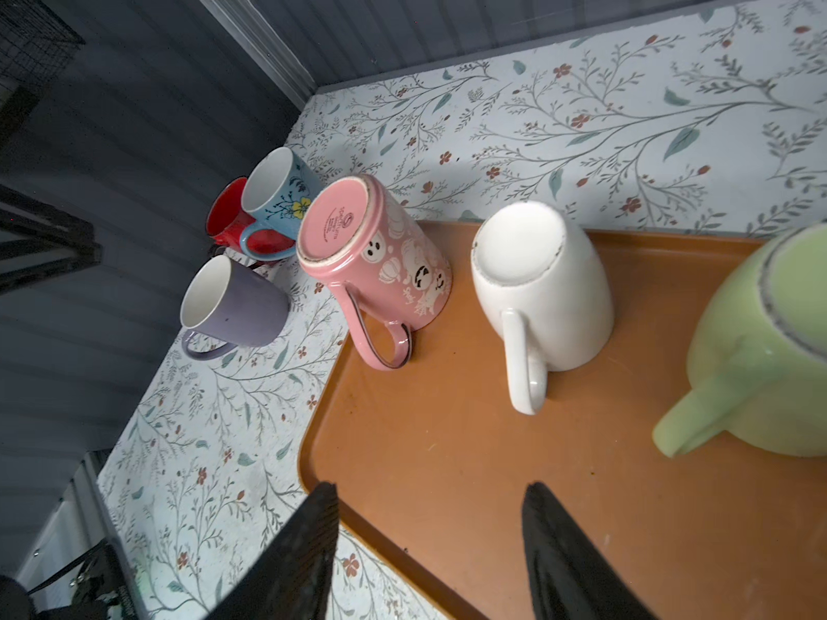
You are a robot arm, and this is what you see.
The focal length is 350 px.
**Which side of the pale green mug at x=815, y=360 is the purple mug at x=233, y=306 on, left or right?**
Left.

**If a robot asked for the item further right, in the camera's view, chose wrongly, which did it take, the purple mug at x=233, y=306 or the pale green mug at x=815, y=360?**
The purple mug.

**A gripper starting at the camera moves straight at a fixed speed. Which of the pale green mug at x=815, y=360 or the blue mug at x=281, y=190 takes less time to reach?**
The pale green mug.

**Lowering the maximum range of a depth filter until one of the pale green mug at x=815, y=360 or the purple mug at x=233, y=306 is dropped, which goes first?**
The purple mug.

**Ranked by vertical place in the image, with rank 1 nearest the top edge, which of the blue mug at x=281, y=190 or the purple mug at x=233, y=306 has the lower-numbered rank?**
The blue mug.

